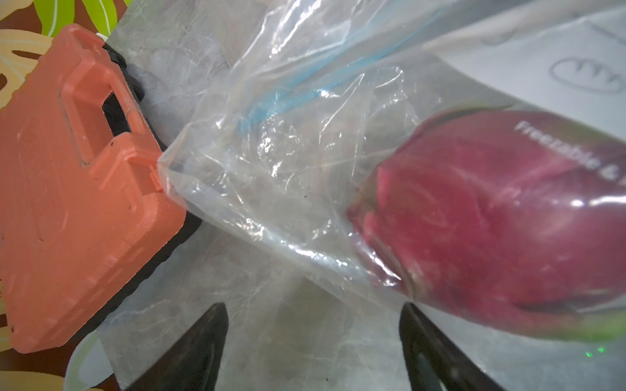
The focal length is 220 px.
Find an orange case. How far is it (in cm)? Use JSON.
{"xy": [90, 216], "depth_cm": 18.0}
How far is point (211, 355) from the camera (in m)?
0.083
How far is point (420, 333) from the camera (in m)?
0.077
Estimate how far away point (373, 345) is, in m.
0.153
